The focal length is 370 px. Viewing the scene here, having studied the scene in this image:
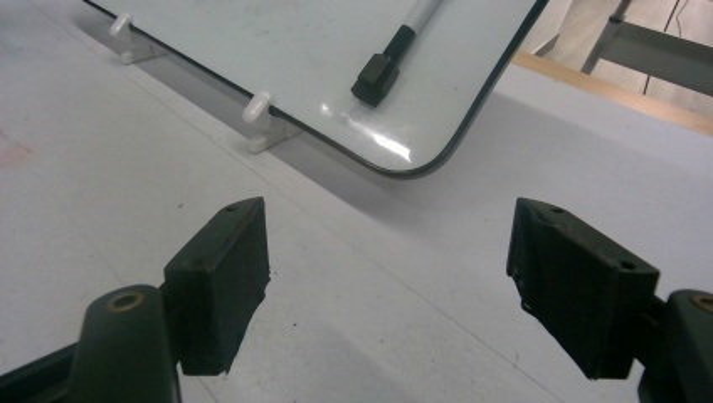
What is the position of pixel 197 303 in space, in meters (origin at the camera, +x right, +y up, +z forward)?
(-0.030, -0.019, 0.068)

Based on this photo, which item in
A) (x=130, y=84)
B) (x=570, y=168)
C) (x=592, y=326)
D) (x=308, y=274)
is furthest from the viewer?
(x=130, y=84)

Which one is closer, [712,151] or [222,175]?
[222,175]

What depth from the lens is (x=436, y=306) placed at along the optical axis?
17.6cm

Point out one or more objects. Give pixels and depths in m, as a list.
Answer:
- cap (375, 79): 0.192 m

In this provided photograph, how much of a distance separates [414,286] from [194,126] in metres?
0.190

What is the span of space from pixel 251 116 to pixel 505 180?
0.172 m

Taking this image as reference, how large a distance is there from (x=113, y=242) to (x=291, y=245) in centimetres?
9.1

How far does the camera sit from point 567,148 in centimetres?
28.3

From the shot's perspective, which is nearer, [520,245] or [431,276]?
[520,245]

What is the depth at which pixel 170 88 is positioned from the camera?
29.2 centimetres

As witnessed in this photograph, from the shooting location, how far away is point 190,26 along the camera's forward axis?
269mm

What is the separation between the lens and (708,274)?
0.676 ft

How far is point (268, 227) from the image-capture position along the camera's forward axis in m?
0.200

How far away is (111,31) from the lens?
292 mm

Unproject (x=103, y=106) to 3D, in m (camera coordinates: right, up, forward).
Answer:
(-0.186, 0.071, 0.267)

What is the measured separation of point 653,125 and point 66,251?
43.9 cm

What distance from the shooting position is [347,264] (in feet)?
0.620
